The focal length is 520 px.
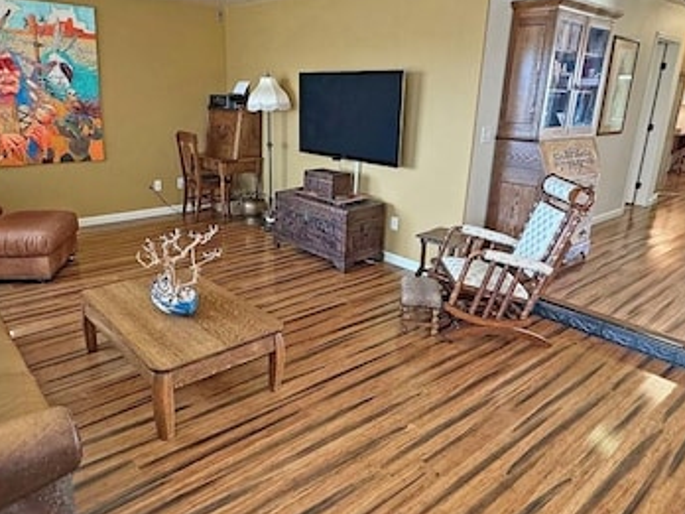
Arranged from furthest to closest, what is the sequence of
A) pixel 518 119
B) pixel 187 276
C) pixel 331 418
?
pixel 518 119 > pixel 187 276 > pixel 331 418

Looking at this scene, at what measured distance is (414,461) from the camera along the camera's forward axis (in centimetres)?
226

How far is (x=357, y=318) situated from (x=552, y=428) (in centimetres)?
137

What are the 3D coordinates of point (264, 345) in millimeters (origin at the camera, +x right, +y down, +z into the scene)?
(-372, 406, 2408)

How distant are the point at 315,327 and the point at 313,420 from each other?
0.95 metres

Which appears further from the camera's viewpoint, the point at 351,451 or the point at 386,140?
the point at 386,140

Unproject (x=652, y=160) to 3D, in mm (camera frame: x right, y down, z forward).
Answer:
(3809, -1224, 6798)

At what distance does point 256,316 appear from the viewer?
251 cm

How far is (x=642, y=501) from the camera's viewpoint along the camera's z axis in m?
2.16

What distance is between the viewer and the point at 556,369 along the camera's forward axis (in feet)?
10.0

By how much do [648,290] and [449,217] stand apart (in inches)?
58.9

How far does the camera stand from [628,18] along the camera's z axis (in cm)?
537

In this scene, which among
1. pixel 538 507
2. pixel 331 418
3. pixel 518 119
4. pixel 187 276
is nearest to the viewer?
pixel 538 507

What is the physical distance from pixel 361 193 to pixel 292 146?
120cm

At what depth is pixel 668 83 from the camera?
21.1ft

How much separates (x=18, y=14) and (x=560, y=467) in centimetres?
538

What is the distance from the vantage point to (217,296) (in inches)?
106

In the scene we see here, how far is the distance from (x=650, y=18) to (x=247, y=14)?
433 cm

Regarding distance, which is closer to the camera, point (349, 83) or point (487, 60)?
point (487, 60)

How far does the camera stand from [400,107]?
4225 mm

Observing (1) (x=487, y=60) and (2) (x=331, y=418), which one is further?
(1) (x=487, y=60)

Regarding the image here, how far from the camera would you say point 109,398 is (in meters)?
2.49

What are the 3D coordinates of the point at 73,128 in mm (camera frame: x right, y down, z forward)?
(-2753, -1310, 4978)
